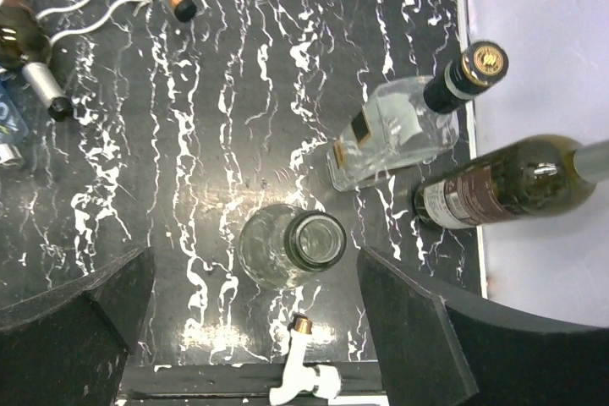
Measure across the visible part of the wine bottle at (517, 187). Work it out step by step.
Actual size ≈ 6.7 cm
Edges: (512, 144), (522, 218)
Apparent size = √((522 - 512)² + (218 - 144)²) = 75 px
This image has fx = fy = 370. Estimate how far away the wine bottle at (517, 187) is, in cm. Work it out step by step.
Depth = focal length · actual size / apparent size = 370 · 6.7 / 75 = 33.1 cm
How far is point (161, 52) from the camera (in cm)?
50.3
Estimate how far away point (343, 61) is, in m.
0.52
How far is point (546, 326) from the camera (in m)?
0.07
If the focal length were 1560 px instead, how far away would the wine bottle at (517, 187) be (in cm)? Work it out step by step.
Depth = focal length · actual size / apparent size = 1560 · 6.7 / 75 = 139.4 cm
